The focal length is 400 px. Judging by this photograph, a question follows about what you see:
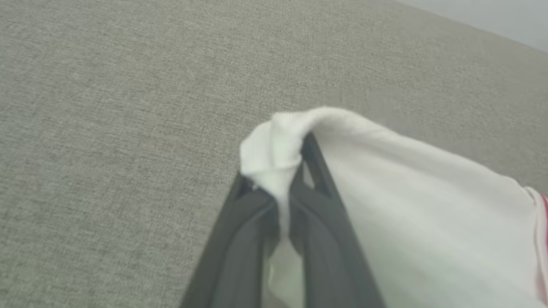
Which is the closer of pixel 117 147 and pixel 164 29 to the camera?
pixel 117 147

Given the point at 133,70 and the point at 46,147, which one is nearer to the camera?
the point at 46,147

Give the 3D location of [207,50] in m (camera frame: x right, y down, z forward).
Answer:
(-0.045, -0.070, 0.264)

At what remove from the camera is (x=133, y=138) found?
0.677 feet

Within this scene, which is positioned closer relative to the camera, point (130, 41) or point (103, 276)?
point (103, 276)

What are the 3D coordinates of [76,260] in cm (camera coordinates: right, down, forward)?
(-7.9, 4.2, 16.8)

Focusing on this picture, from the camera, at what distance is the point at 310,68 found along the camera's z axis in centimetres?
27.7

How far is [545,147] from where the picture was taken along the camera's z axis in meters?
0.28

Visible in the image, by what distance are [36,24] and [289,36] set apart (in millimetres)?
171

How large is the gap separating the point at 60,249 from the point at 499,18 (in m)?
0.71

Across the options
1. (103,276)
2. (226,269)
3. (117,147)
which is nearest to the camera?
(226,269)

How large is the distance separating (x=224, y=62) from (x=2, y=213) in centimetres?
14.7

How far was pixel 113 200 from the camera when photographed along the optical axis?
0.605ft

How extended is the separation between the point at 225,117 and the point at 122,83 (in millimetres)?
62

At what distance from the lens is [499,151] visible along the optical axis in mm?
266

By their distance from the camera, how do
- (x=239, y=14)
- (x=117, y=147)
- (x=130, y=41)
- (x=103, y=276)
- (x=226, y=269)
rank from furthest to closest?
(x=239, y=14)
(x=130, y=41)
(x=117, y=147)
(x=103, y=276)
(x=226, y=269)

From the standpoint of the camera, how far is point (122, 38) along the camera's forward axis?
0.25m

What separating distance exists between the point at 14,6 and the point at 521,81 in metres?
0.41

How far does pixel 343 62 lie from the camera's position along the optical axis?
0.964 ft

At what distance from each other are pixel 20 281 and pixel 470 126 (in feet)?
0.90

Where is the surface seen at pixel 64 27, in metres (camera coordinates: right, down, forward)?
(-0.133, -0.080, 0.248)

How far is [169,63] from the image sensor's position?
24.7cm

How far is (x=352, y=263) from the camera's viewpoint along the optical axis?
2.69 inches
